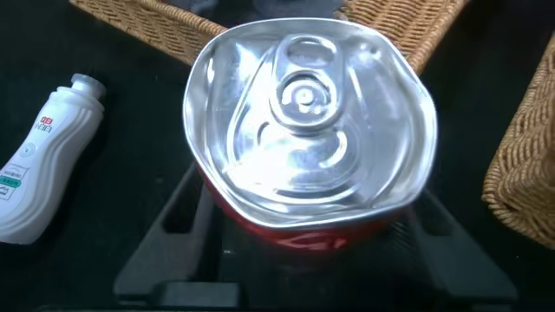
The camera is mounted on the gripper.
Q1. I need to know which of the surface at (334, 68) and the surface at (20, 28) is farther from the camera.
Options: the surface at (334, 68) | the surface at (20, 28)
A1. the surface at (20, 28)

Q2. I need to know which of the surface at (316, 136) and the surface at (531, 213) is farther from the camera.
Options: the surface at (316, 136) | the surface at (531, 213)
A2. the surface at (531, 213)

Q3. Give the depth of the surface at (96, 191) relative to the camera.
Options: 6.9 centimetres | 22.6 centimetres | 15.2 centimetres | 10.3 centimetres
A3. 22.6 centimetres

Q4. How far would I have to move to get from the surface at (177, 142) to the surface at (334, 68) in a straight line?
Options: 18.3 centimetres | 10.9 centimetres | 51.7 centimetres | 30.7 centimetres
A4. 18.3 centimetres

